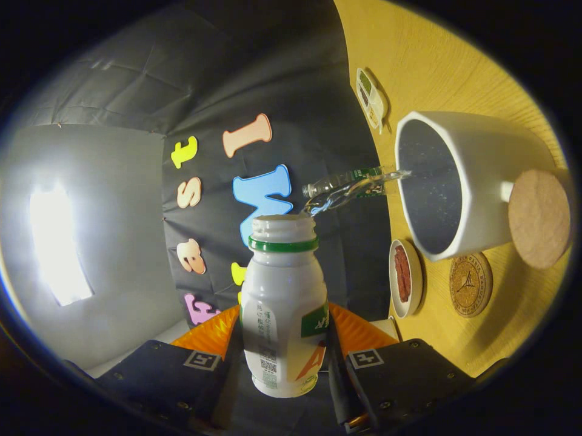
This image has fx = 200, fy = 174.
Measured from the camera, the bottle near 282,303 is 8.9 centimetres away.
By my estimate, the small divided tray near 371,96 is 38.3 centimetres from the camera.
In this photo, of the spot at 181,106 and the spot at 410,131, the one closer to the camera is the spot at 410,131.
In the depth comparison of the spot at 380,293 and the spot at 412,177, the closer one is the spot at 412,177.
